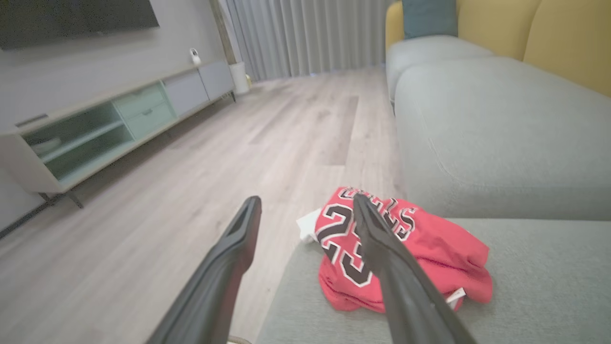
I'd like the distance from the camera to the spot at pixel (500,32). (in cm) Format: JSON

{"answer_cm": 129.6}

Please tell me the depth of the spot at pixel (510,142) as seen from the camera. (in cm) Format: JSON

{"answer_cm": 48.1}

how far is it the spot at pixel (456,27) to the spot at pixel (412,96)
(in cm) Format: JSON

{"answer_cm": 173.8}

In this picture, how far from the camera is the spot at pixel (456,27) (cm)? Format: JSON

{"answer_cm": 198.9}

